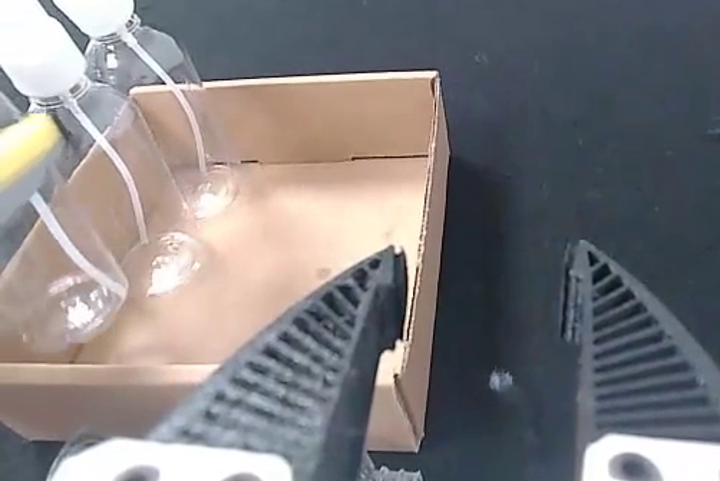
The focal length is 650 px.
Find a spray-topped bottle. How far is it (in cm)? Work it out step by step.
Position in the image: (129, 55)
Endpoints: (103, 81), (165, 33)
Apparent size = sqrt((165 - 103)**2 + (81 - 33)**2) = 78 px
True size ~ 3.0 cm
Distance from the camera = focal length * true size / apparent size = 650 * 3.0 / 78 = 25.0 cm
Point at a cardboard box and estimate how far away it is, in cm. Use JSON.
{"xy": [346, 152], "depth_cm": 31.3}
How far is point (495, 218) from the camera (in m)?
0.281
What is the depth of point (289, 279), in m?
0.273
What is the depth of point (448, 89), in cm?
34.6
